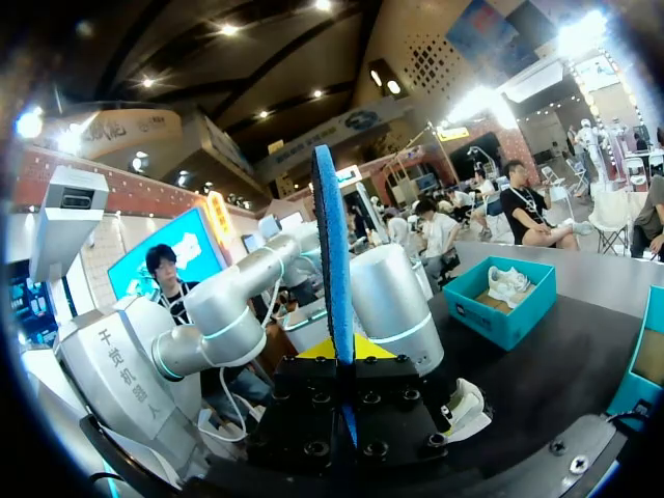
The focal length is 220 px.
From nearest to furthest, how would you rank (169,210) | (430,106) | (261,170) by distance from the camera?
(169,210), (430,106), (261,170)

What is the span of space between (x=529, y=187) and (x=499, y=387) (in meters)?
2.02

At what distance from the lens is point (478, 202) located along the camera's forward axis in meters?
3.83

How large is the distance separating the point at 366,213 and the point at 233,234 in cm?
362.1

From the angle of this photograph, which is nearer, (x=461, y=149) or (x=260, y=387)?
(x=260, y=387)

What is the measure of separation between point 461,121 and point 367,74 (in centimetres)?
342.4

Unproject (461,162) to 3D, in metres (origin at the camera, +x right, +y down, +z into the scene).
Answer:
(3.303, -2.687, 5.305)

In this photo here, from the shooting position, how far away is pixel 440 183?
607.6 cm

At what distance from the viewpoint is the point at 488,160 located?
15.566 ft

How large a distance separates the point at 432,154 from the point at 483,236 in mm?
3531

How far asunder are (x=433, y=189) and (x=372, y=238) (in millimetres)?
5171

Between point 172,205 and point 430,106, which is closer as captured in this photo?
point 172,205

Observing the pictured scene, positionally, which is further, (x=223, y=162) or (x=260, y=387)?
(x=223, y=162)

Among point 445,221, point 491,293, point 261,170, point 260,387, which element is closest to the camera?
point 491,293

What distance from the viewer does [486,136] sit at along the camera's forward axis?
14.448 feet

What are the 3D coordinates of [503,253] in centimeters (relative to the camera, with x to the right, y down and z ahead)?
(101.6, -0.9, 115.6)

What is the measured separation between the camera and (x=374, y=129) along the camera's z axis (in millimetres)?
6120

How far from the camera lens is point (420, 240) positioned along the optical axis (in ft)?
10.29

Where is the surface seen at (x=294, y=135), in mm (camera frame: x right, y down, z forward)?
(-1903, -4301, 6853)

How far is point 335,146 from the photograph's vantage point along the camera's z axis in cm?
644.2

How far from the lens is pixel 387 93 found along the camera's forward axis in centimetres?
545.9

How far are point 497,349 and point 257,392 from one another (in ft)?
4.20

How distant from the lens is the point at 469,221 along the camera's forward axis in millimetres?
4115
